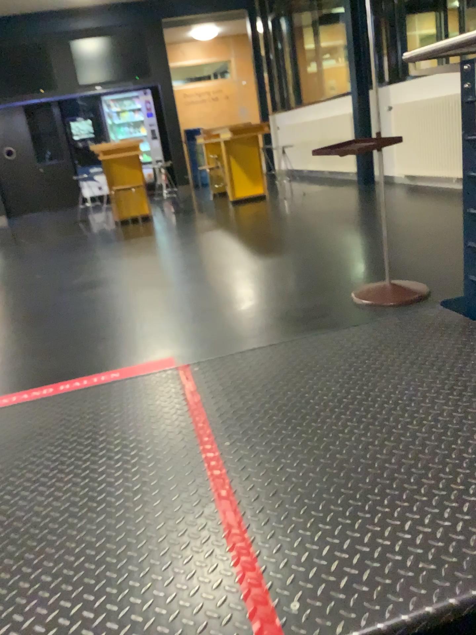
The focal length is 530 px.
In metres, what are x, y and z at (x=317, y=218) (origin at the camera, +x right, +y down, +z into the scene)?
(0.71, -0.82, 4.70)

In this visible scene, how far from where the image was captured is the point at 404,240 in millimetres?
3311

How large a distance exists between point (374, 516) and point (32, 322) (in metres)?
2.31

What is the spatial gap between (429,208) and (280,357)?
2619 millimetres

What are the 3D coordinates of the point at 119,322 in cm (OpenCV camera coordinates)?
(-59, 6, 267)

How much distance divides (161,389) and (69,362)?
1.95 feet

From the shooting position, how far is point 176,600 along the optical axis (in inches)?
39.2

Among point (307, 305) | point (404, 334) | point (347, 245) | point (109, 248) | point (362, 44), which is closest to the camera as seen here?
point (404, 334)

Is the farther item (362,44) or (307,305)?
(307,305)

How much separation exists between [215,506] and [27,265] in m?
3.86

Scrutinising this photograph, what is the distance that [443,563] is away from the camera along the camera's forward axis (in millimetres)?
981

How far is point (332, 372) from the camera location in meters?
1.80

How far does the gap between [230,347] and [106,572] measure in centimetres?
116

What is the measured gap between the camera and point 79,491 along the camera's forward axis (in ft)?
4.47

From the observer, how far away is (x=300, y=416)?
1556 mm

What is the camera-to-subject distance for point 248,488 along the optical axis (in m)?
1.27

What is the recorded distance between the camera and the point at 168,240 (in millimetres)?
4688

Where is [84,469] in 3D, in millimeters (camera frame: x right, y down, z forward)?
(-419, 434, 1457)

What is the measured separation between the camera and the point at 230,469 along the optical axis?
4.47 feet

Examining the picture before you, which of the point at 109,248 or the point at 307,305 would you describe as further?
the point at 109,248

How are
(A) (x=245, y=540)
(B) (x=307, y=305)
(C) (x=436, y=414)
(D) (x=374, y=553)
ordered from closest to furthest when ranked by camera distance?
1. (D) (x=374, y=553)
2. (A) (x=245, y=540)
3. (C) (x=436, y=414)
4. (B) (x=307, y=305)

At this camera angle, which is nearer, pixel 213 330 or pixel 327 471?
pixel 327 471

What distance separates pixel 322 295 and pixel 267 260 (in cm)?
91
